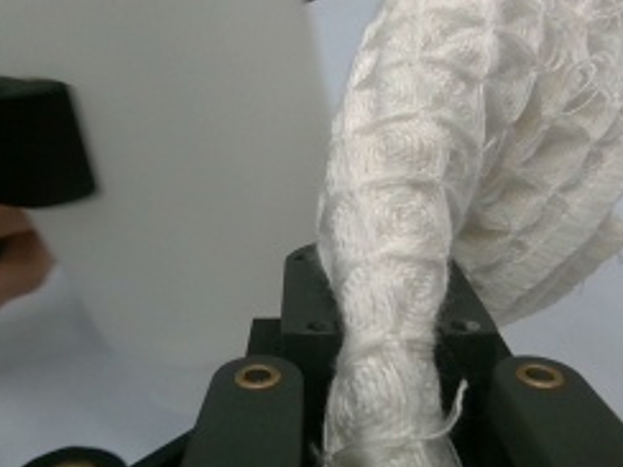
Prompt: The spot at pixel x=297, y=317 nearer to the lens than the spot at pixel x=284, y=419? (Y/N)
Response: N

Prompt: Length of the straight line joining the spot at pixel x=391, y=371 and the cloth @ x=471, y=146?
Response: 37 millimeters

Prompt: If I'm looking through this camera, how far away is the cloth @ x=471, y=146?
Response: 87 millimeters

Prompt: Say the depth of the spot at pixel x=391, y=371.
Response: 73 millimeters

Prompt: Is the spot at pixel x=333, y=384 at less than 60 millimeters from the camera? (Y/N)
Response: N

